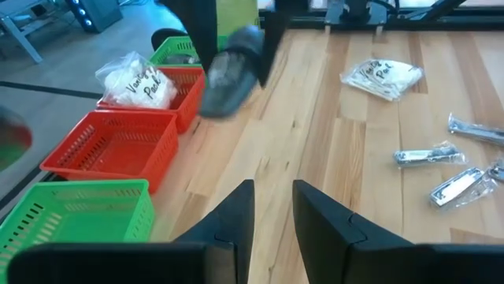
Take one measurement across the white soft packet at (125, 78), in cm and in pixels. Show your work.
Actual size ≈ 12.0 cm
Endpoints: (96, 76), (173, 82)
Size in the image = √((173 − 96)² + (82 − 76)²) = 77 px
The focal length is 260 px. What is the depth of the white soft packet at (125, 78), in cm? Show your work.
Depth = focal length × actual size ÷ size in the image = 260 × 12.0 ÷ 77 = 40.5 cm
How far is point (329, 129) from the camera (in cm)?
37.6
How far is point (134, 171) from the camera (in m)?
0.370
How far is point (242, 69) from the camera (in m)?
0.206
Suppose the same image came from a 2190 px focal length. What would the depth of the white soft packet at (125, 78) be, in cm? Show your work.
Depth = focal length × actual size ÷ size in the image = 2190 × 12.0 ÷ 77 = 341.3 cm
